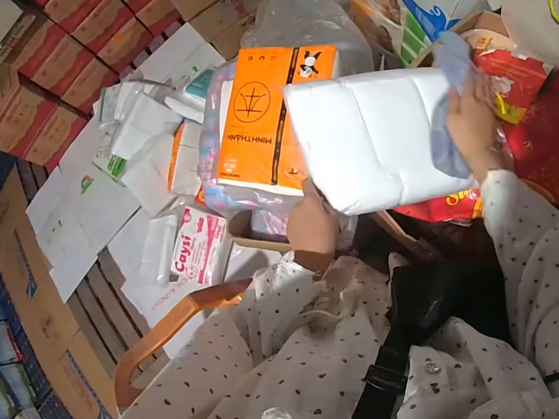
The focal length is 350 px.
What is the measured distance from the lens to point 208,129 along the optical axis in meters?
0.891

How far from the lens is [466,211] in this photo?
0.515 m

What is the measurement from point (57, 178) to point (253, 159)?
1.870 m

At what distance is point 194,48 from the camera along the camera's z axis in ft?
5.572

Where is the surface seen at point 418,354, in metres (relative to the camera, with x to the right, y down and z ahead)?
(0.107, 0.119, 0.250)

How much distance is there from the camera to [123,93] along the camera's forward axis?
153.3cm

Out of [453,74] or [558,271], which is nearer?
[558,271]

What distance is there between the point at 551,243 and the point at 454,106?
241 mm

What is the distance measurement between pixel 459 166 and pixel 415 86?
0.455ft

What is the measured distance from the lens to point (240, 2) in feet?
4.446

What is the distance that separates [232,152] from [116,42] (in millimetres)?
1517

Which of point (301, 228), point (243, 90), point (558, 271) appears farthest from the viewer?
point (243, 90)

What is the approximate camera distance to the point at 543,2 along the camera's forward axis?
0.412 m

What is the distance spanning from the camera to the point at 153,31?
1804mm

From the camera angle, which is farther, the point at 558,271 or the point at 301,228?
the point at 301,228

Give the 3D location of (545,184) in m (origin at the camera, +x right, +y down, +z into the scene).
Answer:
(0.420, -0.040, 0.444)

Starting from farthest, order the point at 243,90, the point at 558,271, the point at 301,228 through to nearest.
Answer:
the point at 243,90 → the point at 301,228 → the point at 558,271

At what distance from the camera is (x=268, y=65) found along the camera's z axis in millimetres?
666

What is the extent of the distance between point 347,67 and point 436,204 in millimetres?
332

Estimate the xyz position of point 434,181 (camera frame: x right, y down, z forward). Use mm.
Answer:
(219, -40, 465)

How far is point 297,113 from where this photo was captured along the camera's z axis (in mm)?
480

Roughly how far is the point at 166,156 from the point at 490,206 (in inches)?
50.90
